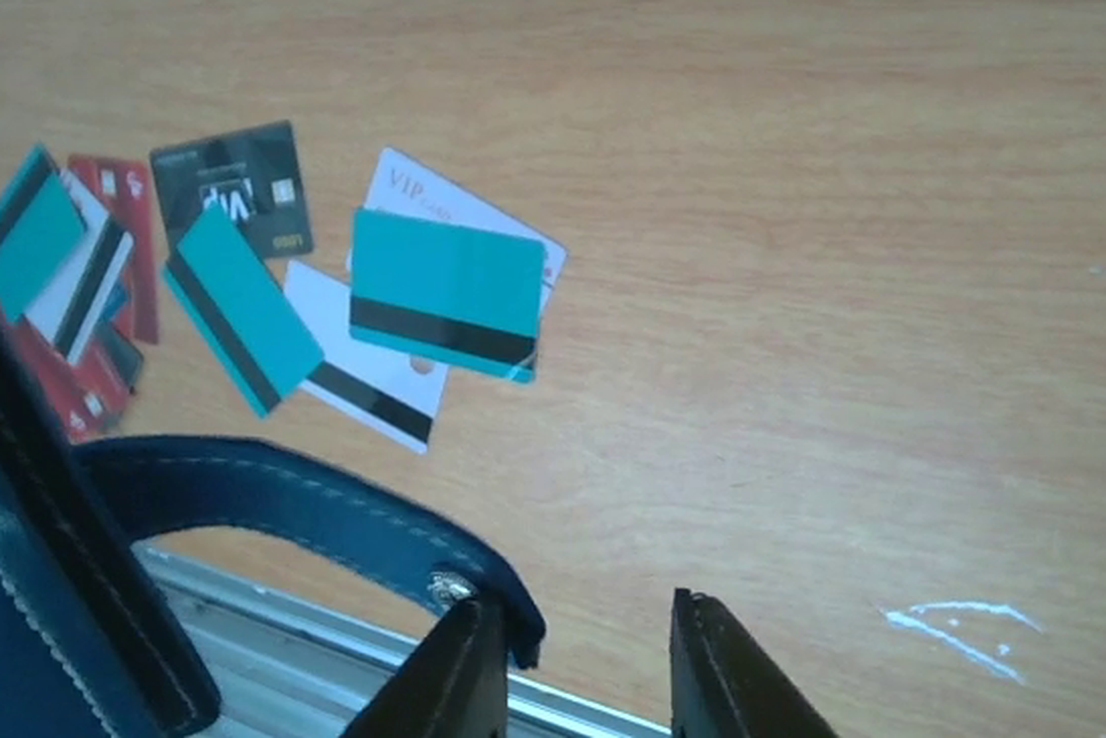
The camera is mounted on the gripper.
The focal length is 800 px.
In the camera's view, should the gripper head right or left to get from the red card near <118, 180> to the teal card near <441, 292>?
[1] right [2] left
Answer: [1]
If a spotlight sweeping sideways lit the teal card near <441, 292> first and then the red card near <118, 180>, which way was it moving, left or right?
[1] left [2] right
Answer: [1]
